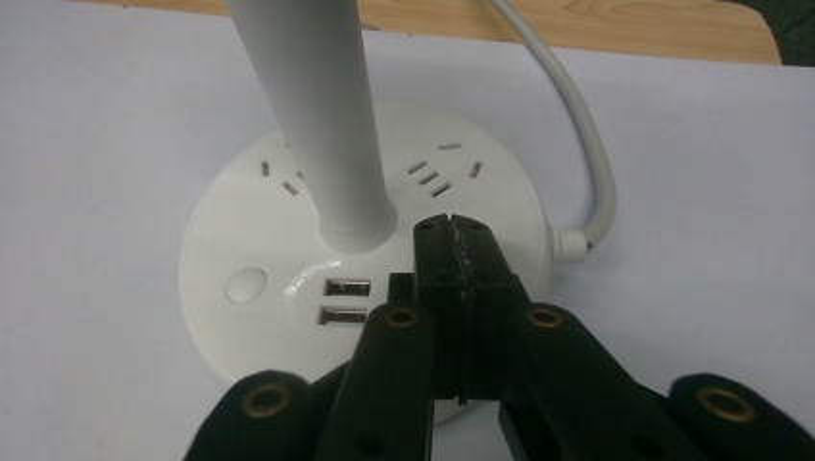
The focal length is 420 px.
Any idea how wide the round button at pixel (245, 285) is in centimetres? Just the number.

1.2

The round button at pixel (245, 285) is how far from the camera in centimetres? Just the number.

12.3

